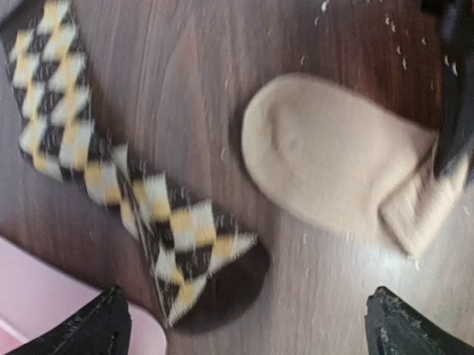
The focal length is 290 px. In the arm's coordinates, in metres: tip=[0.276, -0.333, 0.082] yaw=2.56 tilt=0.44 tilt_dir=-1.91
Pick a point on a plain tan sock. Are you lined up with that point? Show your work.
Plain tan sock: at (340, 163)
Where the gripper would land: (261, 249)
Offset right in the image ~ 0.045 m
Offset up in the image ~ 0.051 m
Image right, in the arm's axes = (cos(yaw), sin(yaw)) = (cos(2.56), sin(2.56)) = (-0.836, 0.549)
Image up, in the arm's axes = (-sin(yaw), cos(yaw)) = (-0.549, -0.836)
Move = offset right * image right + offset up * image up = 0.045 * (-0.836, 0.549) + 0.051 * (-0.549, -0.836) = (-0.066, -0.018) m
Target = tip + move = (0.276, -0.333) + (-0.066, -0.018) = (0.210, -0.351) m
Distance to move = sqrt((-0.066)**2 + (-0.018)**2) = 0.068 m
Lined up (within 0.02 m)? 0.068 >= 0.02, so no
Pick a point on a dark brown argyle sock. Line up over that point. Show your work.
Dark brown argyle sock: at (110, 167)
Where the gripper would land: (261, 249)
Offset right in the image ~ -0.084 m
Offset up in the image ~ 0.048 m
Image right, in the arm's axes = (cos(yaw), sin(yaw)) = (cos(2.56), sin(2.56)) = (-0.836, 0.549)
Image up, in the arm's axes = (-sin(yaw), cos(yaw)) = (-0.549, -0.836)
Move = offset right * image right + offset up * image up = -0.084 * (-0.836, 0.549) + 0.048 * (-0.549, -0.836) = (0.044, -0.086) m
Target = tip + move = (0.276, -0.333) + (0.044, -0.086) = (0.320, -0.419) m
Distance to move = sqrt(0.044**2 + (-0.086)**2) = 0.097 m
Lined up before moving (within 0.02 m)? 0.097 >= 0.02, so no
